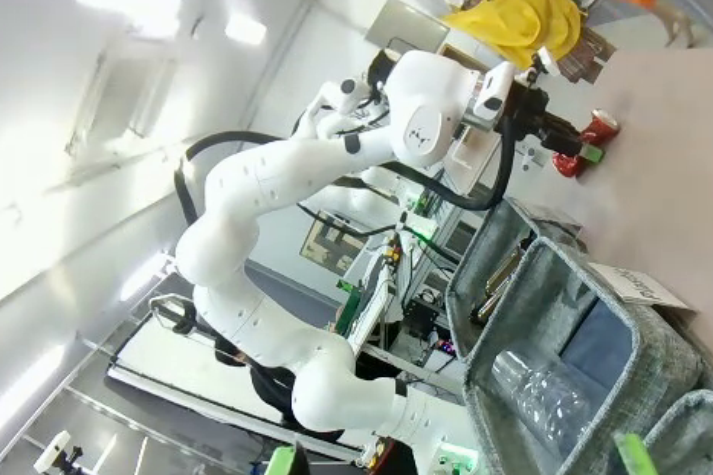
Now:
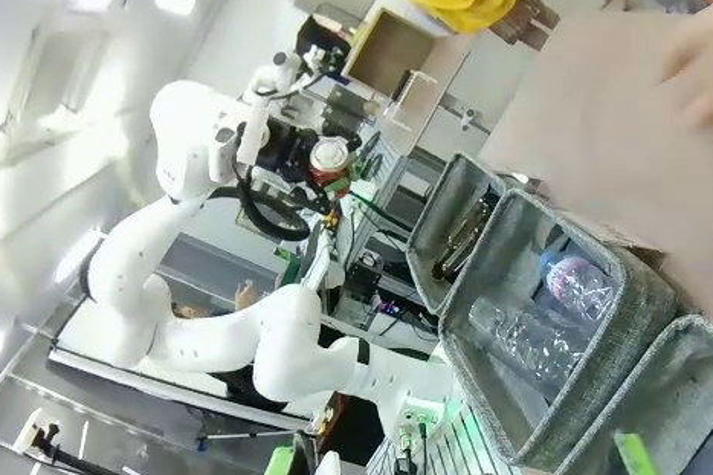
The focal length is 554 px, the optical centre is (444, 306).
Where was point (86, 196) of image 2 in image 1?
[152, 219]
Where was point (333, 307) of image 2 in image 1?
[391, 342]
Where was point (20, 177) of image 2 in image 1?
[85, 198]
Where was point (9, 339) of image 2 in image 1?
[69, 354]
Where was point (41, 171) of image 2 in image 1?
[107, 193]
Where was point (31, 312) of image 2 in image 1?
[92, 329]
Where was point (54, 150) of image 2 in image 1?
[120, 173]
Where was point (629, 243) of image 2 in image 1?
[655, 301]
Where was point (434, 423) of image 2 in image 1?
[468, 471]
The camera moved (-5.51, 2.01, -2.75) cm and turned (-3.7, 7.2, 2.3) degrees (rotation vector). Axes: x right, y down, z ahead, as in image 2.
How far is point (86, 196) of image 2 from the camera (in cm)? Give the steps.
Same point in image 1: (152, 219)
Lens distortion: too large to triangulate
Depth by eye ≈ 372.7 cm
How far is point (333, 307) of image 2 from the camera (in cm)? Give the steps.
Same point in image 1: (391, 342)
Lens distortion: small
With the camera's turn undone = (391, 342) rotated by (3.7, -7.2, -2.3) degrees = (321, 310)
Disparity in x = 321 - 333 = -12 px
Pixels from centre = 321 - 444 = -123 px
Depth = (focal length * move right - pixels from centre * move ahead) / disparity = (554 * (-5.51) - (-123) * (-2.75)) / (-12) = (-3052.54 - 338.25) / (-12) = -3390.79 / (-12) = 282.6 cm
